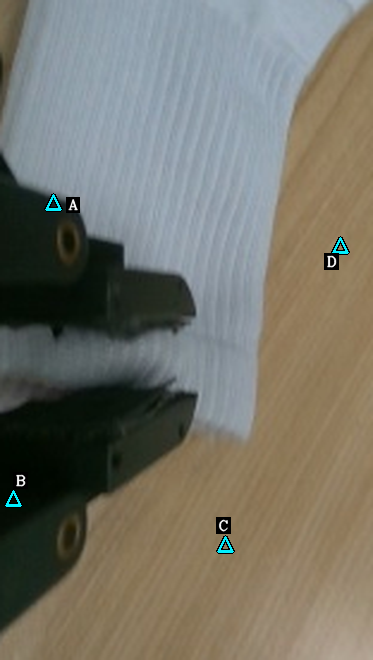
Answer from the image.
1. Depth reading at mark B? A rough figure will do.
7 centimeters
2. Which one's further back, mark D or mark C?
mark D
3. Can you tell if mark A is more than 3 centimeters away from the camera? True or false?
true
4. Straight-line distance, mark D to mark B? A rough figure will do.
13 centimeters
